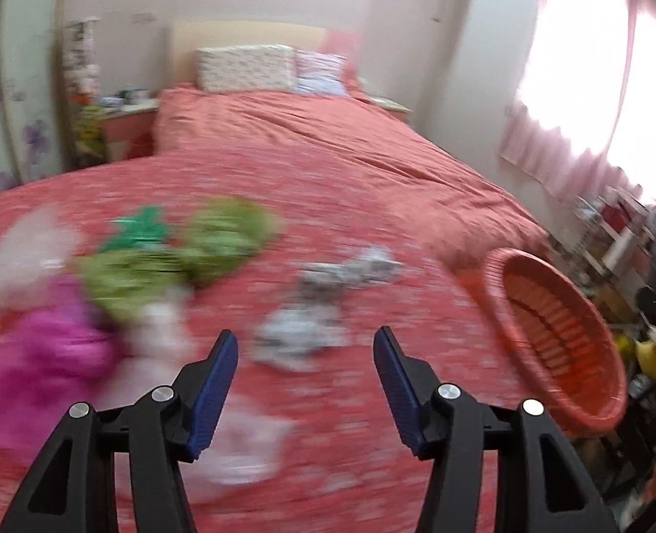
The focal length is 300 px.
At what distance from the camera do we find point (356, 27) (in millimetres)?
2000

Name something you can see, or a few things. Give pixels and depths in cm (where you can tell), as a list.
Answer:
- patterned red counter [357,195]: 38.0 cm
- green wrapper [211,244]: 24.5 cm
- magenta bag [50,351]

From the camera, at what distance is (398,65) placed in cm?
242.4

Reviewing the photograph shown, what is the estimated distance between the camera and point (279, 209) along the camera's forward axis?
12.88 inches

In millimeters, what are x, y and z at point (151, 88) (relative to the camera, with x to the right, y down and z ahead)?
(-1299, -1340, 1680)

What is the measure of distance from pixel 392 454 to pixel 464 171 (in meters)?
1.471

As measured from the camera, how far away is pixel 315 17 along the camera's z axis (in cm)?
182.5

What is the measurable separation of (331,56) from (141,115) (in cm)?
152.4

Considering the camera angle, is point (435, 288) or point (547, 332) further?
point (547, 332)

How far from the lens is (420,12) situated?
205.6 centimetres

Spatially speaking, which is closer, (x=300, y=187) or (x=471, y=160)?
(x=300, y=187)

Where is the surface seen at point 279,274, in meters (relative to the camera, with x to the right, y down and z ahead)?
(-0.041, 0.007, 0.256)

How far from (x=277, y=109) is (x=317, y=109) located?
0.864 ft

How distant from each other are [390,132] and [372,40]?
142.1cm

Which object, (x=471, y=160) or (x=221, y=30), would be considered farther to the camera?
(x=471, y=160)

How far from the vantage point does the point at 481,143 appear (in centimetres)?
250.0

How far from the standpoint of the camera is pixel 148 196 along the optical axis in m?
0.304

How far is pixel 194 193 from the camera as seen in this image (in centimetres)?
32.3
